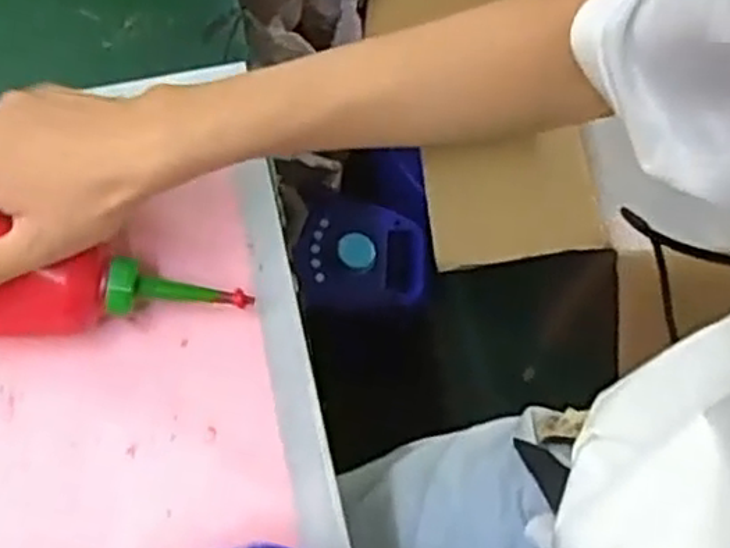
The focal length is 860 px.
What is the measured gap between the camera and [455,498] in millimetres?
587

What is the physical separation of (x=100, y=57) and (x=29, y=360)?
0.672 ft

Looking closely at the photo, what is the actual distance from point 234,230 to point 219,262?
2.0 centimetres

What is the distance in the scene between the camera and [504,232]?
3.310 ft

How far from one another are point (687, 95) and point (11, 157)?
29.6 cm

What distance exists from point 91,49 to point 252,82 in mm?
187

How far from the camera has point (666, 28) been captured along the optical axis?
357 millimetres

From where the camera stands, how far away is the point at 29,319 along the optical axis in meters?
0.414

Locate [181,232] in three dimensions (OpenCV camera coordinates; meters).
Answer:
(-0.106, -0.024, 0.486)

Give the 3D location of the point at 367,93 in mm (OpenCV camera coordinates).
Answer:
(1, -84, 399)

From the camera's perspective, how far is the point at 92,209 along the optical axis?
15.19 inches

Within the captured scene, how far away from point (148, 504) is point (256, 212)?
16.4 cm

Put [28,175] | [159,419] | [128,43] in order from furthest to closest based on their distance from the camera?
[128,43], [159,419], [28,175]

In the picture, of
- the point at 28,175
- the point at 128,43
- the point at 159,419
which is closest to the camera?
the point at 28,175

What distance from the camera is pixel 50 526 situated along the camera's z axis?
1.346 ft

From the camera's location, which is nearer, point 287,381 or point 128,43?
point 287,381

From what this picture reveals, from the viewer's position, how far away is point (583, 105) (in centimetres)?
42.3

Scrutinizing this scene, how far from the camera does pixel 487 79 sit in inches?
16.30

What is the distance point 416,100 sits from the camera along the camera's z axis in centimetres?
41.1

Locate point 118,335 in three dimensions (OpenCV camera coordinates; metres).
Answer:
(-0.130, 0.033, 0.446)

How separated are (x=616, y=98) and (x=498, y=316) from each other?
89.6 cm

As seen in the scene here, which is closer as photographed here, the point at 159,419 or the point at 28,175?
the point at 28,175

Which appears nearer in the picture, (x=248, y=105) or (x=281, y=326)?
(x=248, y=105)
